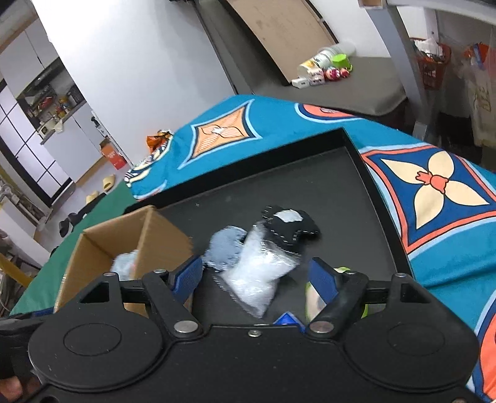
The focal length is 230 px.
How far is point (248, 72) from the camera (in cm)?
59.9
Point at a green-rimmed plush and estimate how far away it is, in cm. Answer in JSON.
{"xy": [313, 301], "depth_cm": 16.4}
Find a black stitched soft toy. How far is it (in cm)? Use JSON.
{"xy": [288, 226], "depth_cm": 21.9}
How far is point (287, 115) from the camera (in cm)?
40.5
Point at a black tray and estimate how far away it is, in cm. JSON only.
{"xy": [356, 192], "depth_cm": 23.9}
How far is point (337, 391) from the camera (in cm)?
3.4
